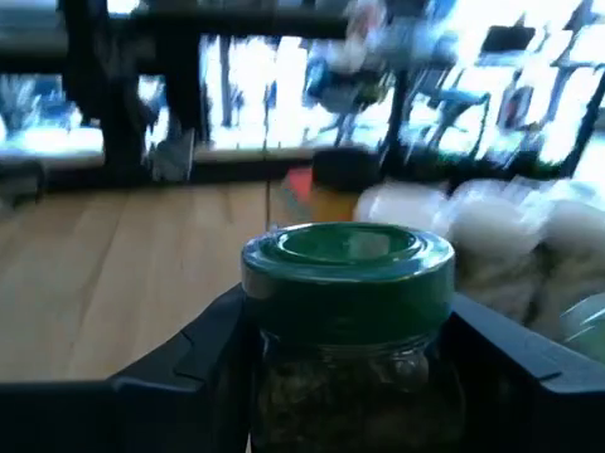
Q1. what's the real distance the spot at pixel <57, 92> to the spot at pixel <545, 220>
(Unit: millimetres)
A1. 518 mm

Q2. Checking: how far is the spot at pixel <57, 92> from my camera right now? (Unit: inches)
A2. 18.9 in

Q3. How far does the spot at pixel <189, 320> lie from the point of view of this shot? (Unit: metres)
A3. 0.345 m

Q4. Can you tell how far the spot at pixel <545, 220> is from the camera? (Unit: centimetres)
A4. 19.3 cm

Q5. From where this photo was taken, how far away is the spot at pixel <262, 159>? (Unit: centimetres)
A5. 64.8 cm

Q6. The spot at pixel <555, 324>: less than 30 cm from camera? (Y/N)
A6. Y

